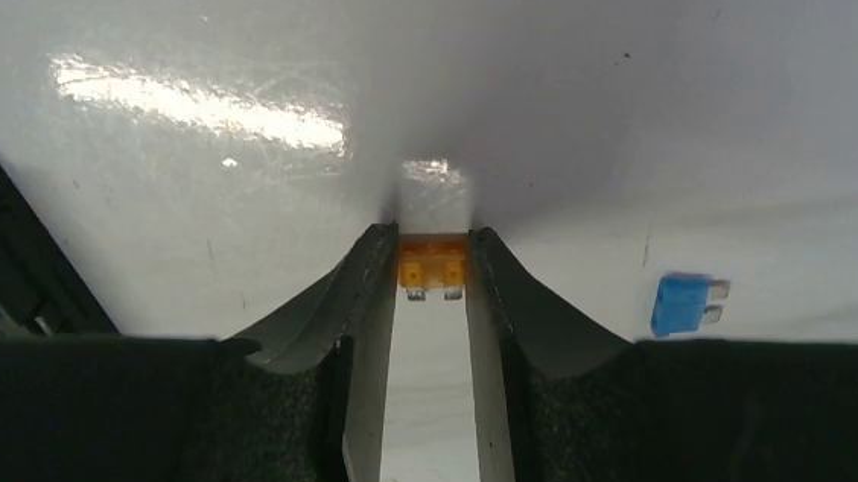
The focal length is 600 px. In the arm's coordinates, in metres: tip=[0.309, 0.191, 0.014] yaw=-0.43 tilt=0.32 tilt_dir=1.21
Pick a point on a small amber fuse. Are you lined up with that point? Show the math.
Small amber fuse: pixel (432, 262)
Where the gripper would land: (419, 239)
Error right in the image ~ 0.003 m
Error up in the image ~ -0.005 m
Image right, in the arm's axes = (cos(yaw), sin(yaw)) = (cos(-0.43), sin(-0.43)) = (0.909, -0.417)
Image up, in the arm's axes = (-sin(yaw), cos(yaw)) = (0.417, 0.909)
Move = error right * image right + error up * image up = 0.003 * (0.909, -0.417) + (-0.005) * (0.417, 0.909) = (0.001, -0.006) m
Goal = tip + move = (0.309, 0.191) + (0.001, -0.006) = (0.310, 0.185) m
Distance to move = sqrt(0.001**2 + (-0.006)**2) = 0.006 m
Lined up (within 0.02 m)? 0.006 < 0.02, so yes
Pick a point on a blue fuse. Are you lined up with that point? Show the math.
Blue fuse: pixel (683, 307)
Where the gripper would land: (419, 239)
Error right in the image ~ 0.071 m
Error up in the image ~ -0.026 m
Image right, in the arm's axes = (cos(yaw), sin(yaw)) = (cos(-0.43), sin(-0.43)) = (0.909, -0.417)
Image up, in the arm's axes = (-sin(yaw), cos(yaw)) = (0.417, 0.909)
Move = error right * image right + error up * image up = 0.071 * (0.909, -0.417) + (-0.026) * (0.417, 0.909) = (0.054, -0.053) m
Goal = tip + move = (0.309, 0.191) + (0.054, -0.053) = (0.363, 0.138) m
Distance to move = sqrt(0.054**2 + (-0.053)**2) = 0.076 m
Lined up (within 0.02 m)? 0.076 >= 0.02, so no
